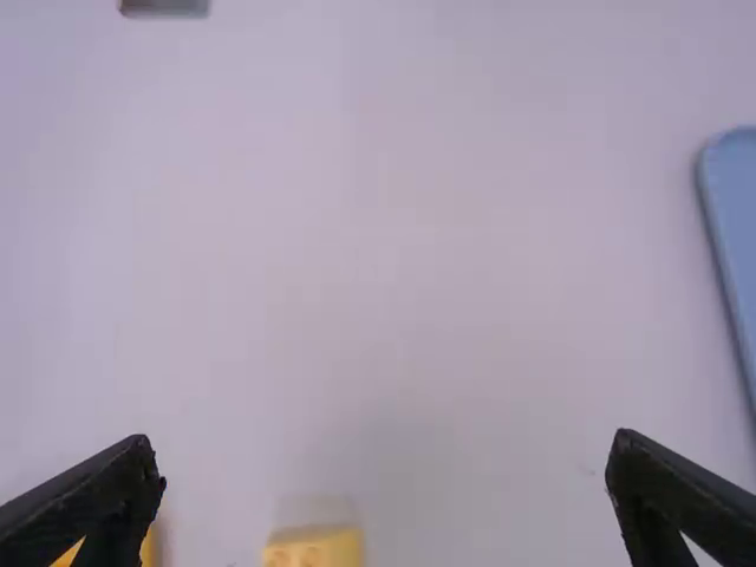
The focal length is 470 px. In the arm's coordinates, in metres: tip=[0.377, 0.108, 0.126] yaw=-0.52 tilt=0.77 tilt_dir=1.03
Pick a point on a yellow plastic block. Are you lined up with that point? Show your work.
Yellow plastic block: pixel (315, 546)
Going straight down, the gripper lands at: (377, 447)
Error right in the picture ~ -0.030 m
Error up in the picture ~ -0.046 m
Picture right, in the arm's axes = (cos(yaw), sin(yaw)) = (cos(-0.52), sin(-0.52)) = (0.868, -0.497)
Picture up, in the arm's axes = (-sin(yaw), cos(yaw)) = (0.497, 0.868)
Move = error right * picture right + error up * picture up = -0.030 * (0.868, -0.497) + (-0.046) * (0.497, 0.868) = (-0.049, -0.025) m
New position = tip + move = (0.377, 0.108) + (-0.049, -0.025) = (0.328, 0.083) m
Length of the move = sqrt((-0.049)**2 + (-0.025)**2) = 0.055 m
Lined up (within 0.02 m)? 0.055 >= 0.02, so no
